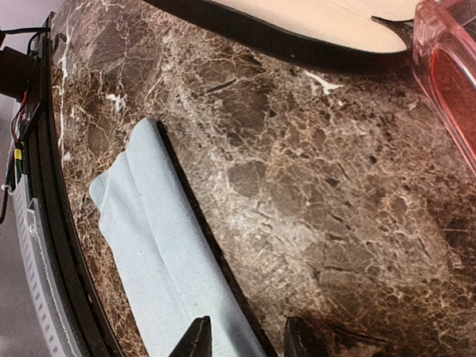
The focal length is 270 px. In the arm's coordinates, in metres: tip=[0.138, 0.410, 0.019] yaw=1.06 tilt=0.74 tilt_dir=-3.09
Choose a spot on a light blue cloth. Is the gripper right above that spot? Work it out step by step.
Light blue cloth: at (173, 282)
Going straight down, the gripper lands at: (259, 322)
Error right in the picture: about -0.043 m
Error up in the picture: about 0.014 m
Picture right, in the arm's axes = (cos(yaw), sin(yaw)) = (cos(1.06), sin(1.06)) = (0.489, 0.872)
Picture up, in the arm's axes = (-sin(yaw), cos(yaw)) = (-0.872, 0.489)
Move = error right * picture right + error up * picture up = -0.043 * (0.489, 0.872) + 0.014 * (-0.872, 0.489) = (-0.033, -0.031) m
New position = tip + move = (0.138, 0.410) + (-0.033, -0.031) = (0.105, 0.379) m
Distance to move = sqrt((-0.033)^2 + (-0.031)^2) = 0.045 m
Lined up (within 0.02 m)? 0.045 >= 0.02, so no
